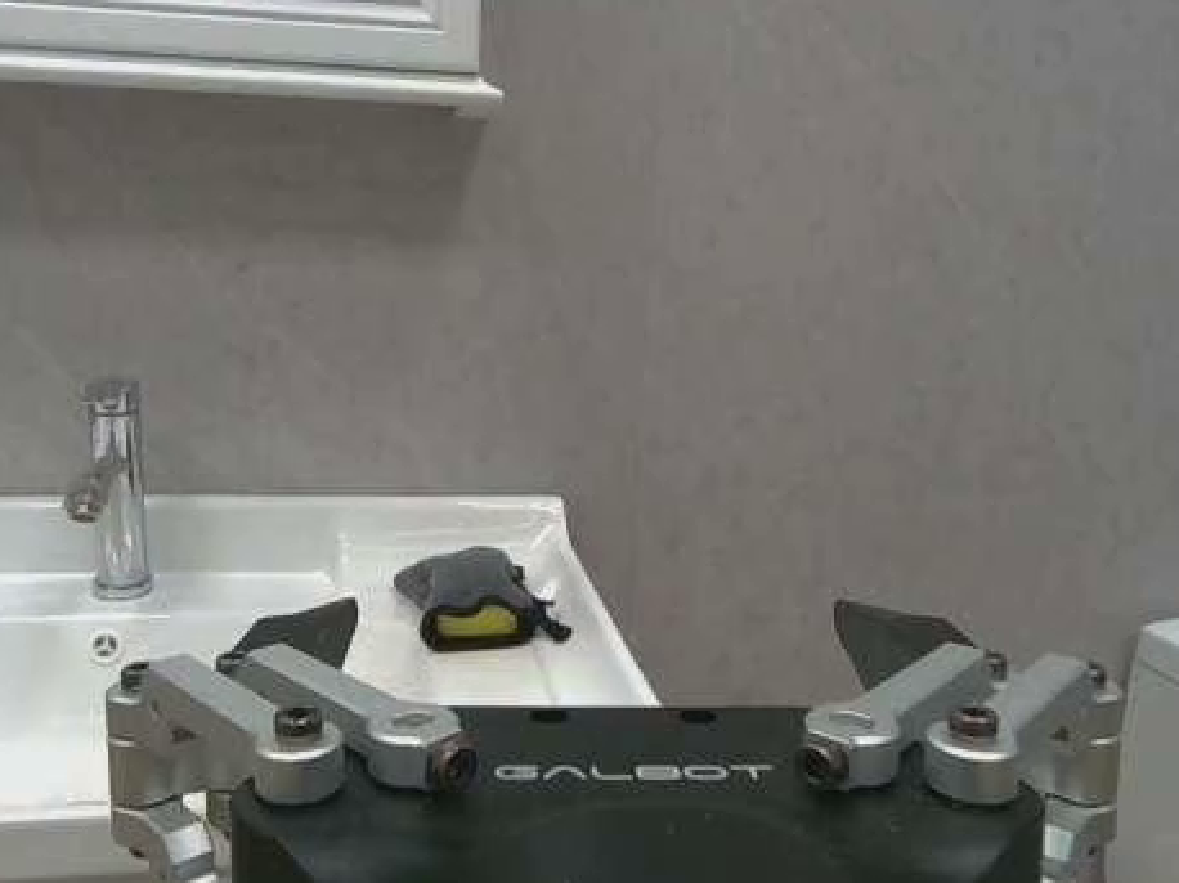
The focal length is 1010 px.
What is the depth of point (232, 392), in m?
0.949
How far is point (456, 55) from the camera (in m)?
0.825
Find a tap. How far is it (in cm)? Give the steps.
Location: (117, 469)
Edges: (97, 382), (112, 598)
Span in the image = sqrt((112 - 97)^2 + (598 - 382)^2) = 217 px
Actual span ≈ 19.4 cm
Depth = focal length * actual span / span in the image = 1010 * 19.4 / 217 = 90.3 cm
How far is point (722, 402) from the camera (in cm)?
103.4
